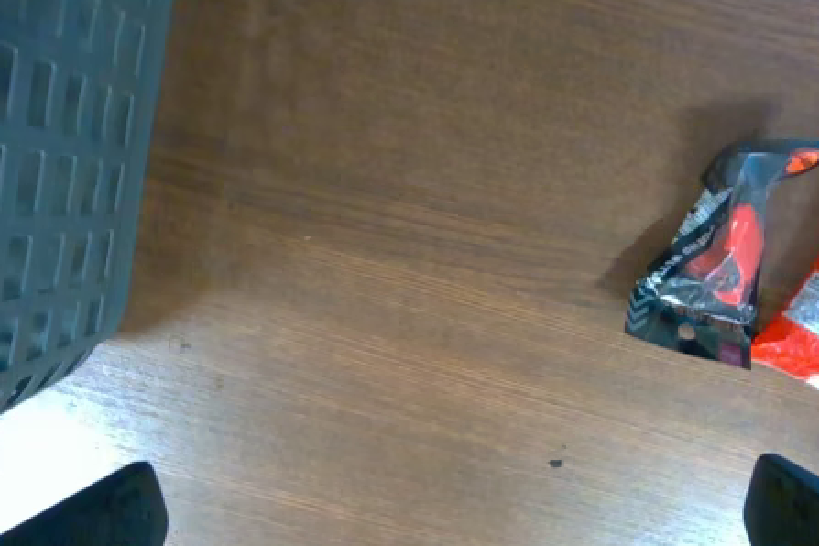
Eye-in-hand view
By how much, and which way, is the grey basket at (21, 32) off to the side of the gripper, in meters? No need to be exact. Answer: 0.17 meters to the left.
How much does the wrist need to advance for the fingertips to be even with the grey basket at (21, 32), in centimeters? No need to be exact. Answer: Around 17 centimeters.
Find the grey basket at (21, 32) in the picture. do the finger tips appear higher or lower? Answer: Lower.
